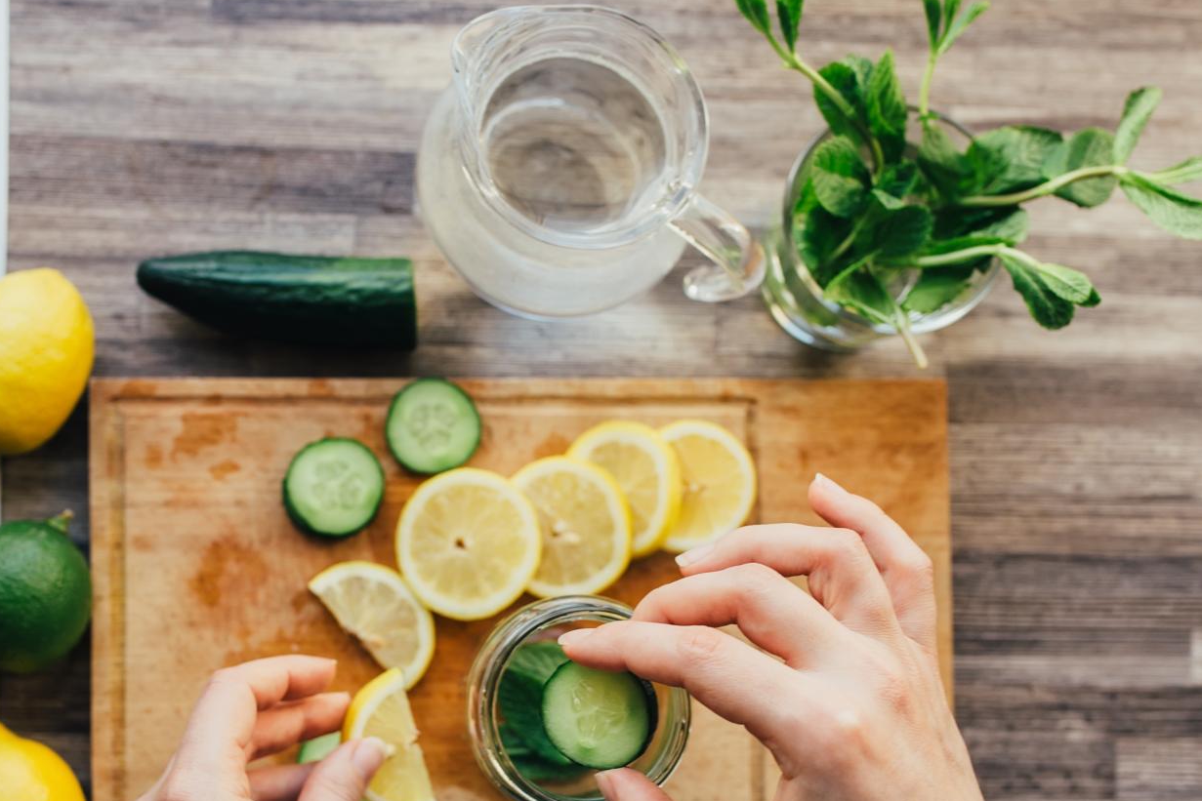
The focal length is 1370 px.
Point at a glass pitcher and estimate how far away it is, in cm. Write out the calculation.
Pixel: (573, 166)
Opposite edges: (455, 44), (708, 300)
Apparent size = √((708 - 455)² + (300 - 44)²) = 360 px
Real size ≈ 14.7 cm
Distance = focal length · real size / apparent size = 1370 · 14.7 / 360 = 55.9 cm
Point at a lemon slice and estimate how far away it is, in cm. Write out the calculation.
Pixel: (468, 543)
Opposite edges: (468, 467), (468, 619)
Apparent size = 619 - 467 = 152 px
Real size ≈ 6.4 cm
Distance = focal length · real size / apparent size = 1370 · 6.4 / 152 = 57.7 cm
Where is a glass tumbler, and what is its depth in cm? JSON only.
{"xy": [580, 780], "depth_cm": 53.1}
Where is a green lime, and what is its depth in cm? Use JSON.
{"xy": [19, 595], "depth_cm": 55.7}
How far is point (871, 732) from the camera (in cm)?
43.9
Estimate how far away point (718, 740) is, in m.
0.612
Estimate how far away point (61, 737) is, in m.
0.609
